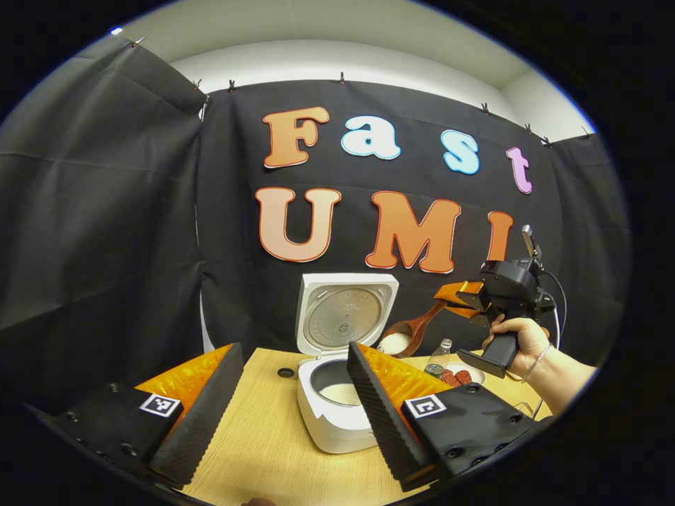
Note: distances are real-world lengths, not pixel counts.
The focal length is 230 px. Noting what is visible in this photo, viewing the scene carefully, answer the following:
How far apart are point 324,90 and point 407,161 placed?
531mm

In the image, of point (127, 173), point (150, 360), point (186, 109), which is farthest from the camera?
point (186, 109)

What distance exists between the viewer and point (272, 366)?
2.193 feet

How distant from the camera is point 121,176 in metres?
0.41

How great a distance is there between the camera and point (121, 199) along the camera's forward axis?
0.42m

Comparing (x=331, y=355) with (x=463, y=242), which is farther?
(x=463, y=242)

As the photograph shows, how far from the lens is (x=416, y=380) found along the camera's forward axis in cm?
9.3

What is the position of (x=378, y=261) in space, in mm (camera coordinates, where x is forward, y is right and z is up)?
(826, 154, -33)

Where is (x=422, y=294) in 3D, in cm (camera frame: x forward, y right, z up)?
(83.7, 34.1, -18.0)

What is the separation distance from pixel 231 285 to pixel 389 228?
702mm

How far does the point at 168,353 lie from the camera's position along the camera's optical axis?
60.7cm

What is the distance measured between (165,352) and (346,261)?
0.82 metres

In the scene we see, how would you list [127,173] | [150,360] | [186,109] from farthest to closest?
[186,109] → [150,360] → [127,173]

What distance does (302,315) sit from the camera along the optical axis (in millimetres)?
457

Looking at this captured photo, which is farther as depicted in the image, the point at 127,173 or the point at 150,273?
the point at 150,273

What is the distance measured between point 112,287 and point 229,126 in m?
0.91

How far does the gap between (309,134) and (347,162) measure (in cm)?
21.4

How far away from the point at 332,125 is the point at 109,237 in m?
0.93

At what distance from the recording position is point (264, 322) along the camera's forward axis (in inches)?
36.36

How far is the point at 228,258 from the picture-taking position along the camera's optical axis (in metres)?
0.87

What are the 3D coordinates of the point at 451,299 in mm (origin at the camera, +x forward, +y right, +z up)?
(327, 188, -82)

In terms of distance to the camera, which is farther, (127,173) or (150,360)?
(150,360)

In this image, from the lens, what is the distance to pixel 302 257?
0.84 metres
